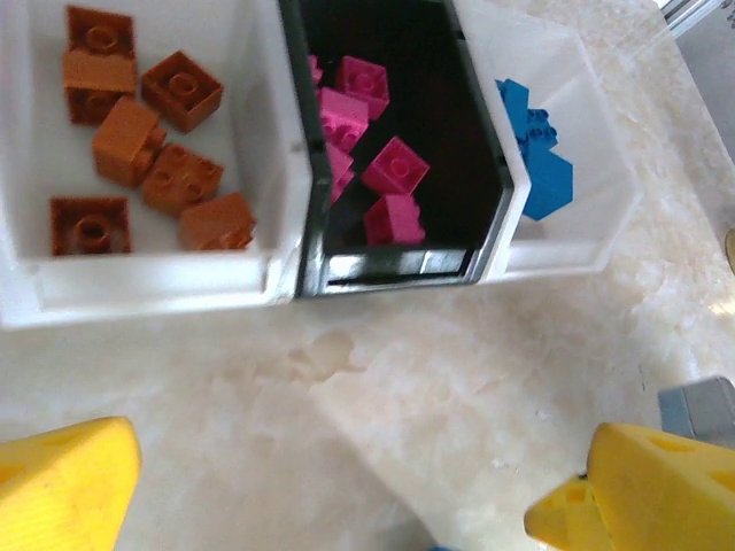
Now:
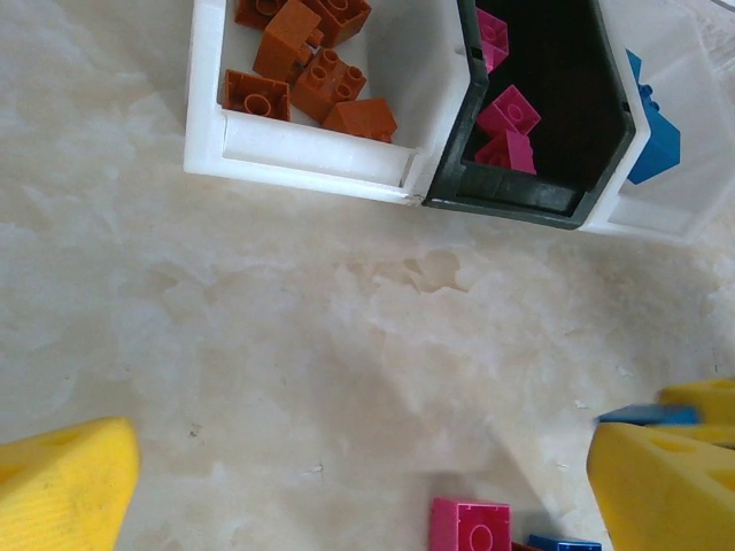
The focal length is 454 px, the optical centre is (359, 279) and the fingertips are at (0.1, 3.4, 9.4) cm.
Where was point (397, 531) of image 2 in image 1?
out of view
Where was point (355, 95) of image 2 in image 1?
[211, 190]
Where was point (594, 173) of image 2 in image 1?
[482, 231]
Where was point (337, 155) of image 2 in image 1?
[181, 277]
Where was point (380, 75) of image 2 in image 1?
[245, 151]
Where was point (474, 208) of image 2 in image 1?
[354, 291]
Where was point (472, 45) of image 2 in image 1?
[313, 137]
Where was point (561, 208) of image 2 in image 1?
[452, 269]
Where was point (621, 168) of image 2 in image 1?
[508, 222]
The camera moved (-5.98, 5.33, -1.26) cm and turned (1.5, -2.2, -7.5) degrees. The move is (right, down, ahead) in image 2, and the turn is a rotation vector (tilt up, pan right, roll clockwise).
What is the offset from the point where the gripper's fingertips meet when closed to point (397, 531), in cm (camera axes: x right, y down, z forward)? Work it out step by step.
In image 1: out of view, so can't triangulate
Depth ≈ 21.3 cm
Right of the camera ≈ 1.8 cm
Down from the camera ≈ 12.0 cm
From the fingertips = (right, down, depth) - fingertips = (1.8, 12.0, 21.3) - (0.1, 3.4, 9.4) = (1.7, 8.6, 11.9) cm
Between the fingers? no
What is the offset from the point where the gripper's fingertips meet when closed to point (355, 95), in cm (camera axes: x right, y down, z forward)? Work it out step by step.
In image 1: (211, 190)
Lens distortion: small
Without the rotation = (211, 190) rotated by (-1.5, 2.2, 7.5) degrees = (243, 186)
Parallax in x = 243 - 355 = -112 px
Pixels from centre = 243 - 359 = -116 px
Depth = (focal length * move right - pixels from centre * move ahead) / parallax = (454 * (-5.98) - (-116) * (-1.26)) / (-112) = (-2714.92 - 146.16) / (-112) = -2861.08 / (-112) = 25.5 cm
Right of the camera = (x - centre x) * depth / focal length = (355 - 359) * 25.5 / 454 = -0.2 cm
Down from the camera = (y - centre y) * depth / focal length = (95 - 279) * 25.5 / 454 = -10.3 cm
From the fingertips = (right, down, depth) - fingertips = (-0.2, -10.3, 25.5) - (0.1, 3.4, 9.4) = (-0.3, -13.7, 16.1) cm
Between the fingers? no
